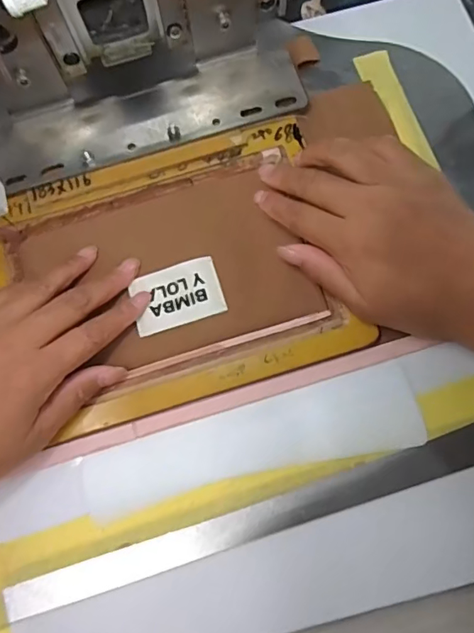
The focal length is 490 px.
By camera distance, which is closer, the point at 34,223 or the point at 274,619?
the point at 274,619

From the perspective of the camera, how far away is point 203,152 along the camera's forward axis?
0.335m

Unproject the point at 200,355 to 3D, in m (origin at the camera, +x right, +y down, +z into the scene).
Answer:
(-0.023, 0.024, 0.304)

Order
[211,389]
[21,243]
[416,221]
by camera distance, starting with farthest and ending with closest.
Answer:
1. [21,243]
2. [211,389]
3. [416,221]

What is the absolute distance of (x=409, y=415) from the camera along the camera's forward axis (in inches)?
11.48

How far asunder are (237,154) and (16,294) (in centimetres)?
17.1

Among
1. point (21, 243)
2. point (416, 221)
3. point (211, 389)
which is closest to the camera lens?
point (416, 221)

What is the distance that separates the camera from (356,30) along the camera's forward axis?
36.4 centimetres

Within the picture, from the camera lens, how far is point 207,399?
298mm

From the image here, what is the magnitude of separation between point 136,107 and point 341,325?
0.746 ft

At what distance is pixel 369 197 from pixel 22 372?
0.209 m

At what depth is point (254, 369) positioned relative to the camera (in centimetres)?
29.7

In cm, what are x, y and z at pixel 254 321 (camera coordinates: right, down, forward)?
(1.1, 0.3, 30.6)

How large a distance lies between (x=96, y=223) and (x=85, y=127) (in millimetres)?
70

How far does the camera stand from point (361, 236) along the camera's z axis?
273mm

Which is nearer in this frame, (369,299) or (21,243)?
(369,299)

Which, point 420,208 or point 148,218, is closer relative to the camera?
point 420,208

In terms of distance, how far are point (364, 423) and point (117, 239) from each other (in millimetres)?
200

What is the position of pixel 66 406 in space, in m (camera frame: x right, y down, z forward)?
(-0.097, 0.051, 0.279)

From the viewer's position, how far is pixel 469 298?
0.262 metres

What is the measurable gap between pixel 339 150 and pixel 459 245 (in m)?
0.086

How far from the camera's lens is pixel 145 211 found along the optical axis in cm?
33.3

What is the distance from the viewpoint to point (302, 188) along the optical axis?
0.295 meters
